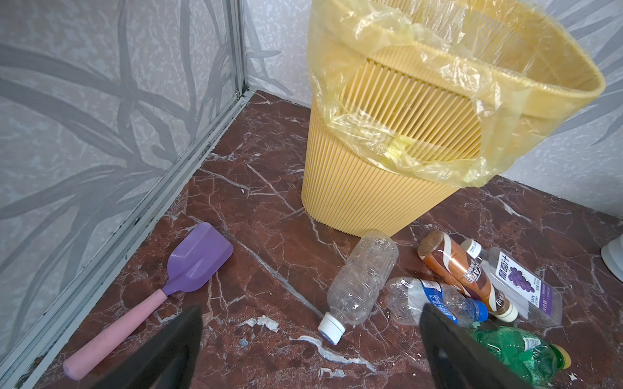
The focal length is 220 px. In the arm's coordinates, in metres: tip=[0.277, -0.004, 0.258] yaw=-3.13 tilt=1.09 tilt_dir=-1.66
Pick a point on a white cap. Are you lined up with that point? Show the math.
White cap: at (332, 328)
Going straight down, the gripper lands at: (273, 347)
Offset right in the image ≈ 0.070 m
Offset up in the image ≈ 0.017 m
Image right, in the arm's axes = (cos(yaw), sin(yaw)) = (cos(-3.13), sin(-3.13)) = (-1.000, -0.012)
Image up, in the arm's axes = (-sin(yaw), cos(yaw)) = (0.012, -1.000)
Move = offset right × image right + offset up × image up = 0.070 × (-1.000, -0.012) + 0.017 × (0.012, -1.000) = (-0.070, -0.018) m
Target = tip + move = (0.277, -0.004) + (-0.070, -0.018) = (0.207, -0.022) m
Distance to move = √((-0.070)² + (-0.018)²) = 0.072 m
Lined up (within 0.02 m)? 0.072 ≥ 0.02, so no
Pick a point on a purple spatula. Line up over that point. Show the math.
Purple spatula: at (204, 250)
Going straight down, the gripper lands at: (273, 347)
Offset right in the image ≈ -0.114 m
Offset up in the image ≈ 0.112 m
Image right, in the arm's axes = (cos(yaw), sin(yaw)) = (cos(-3.13), sin(-3.13)) = (-1.000, -0.012)
Image up, in the arm's axes = (-sin(yaw), cos(yaw)) = (0.012, -1.000)
Move = offset right × image right + offset up × image up = -0.114 × (-1.000, -0.012) + 0.112 × (0.012, -1.000) = (0.115, -0.111) m
Target = tip + move = (0.277, -0.004) + (0.115, -0.111) = (0.392, -0.115) m
Distance to move = √(0.115² + (-0.111)²) = 0.160 m
Lined up already (within 0.02 m)? 0.160 ≥ 0.02, so no
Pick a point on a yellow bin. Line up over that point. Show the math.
Yellow bin: at (358, 197)
Going straight down, the gripper lands at: (273, 347)
Offset right in the image ≈ 0.095 m
Offset up in the image ≈ 0.158 m
Image right, in the arm's axes = (cos(yaw), sin(yaw)) = (cos(-3.13), sin(-3.13)) = (-1.000, -0.012)
Image up, in the arm's axes = (-sin(yaw), cos(yaw)) = (0.012, -1.000)
Move = offset right × image right + offset up × image up = 0.095 × (-1.000, -0.012) + 0.158 × (0.012, -1.000) = (-0.093, -0.159) m
Target = tip + move = (0.277, -0.004) + (-0.093, -0.159) = (0.184, -0.163) m
Distance to move = √((-0.093)² + (-0.159)²) = 0.184 m
Lined up already (within 0.02 m)? 0.184 ≥ 0.02, so no
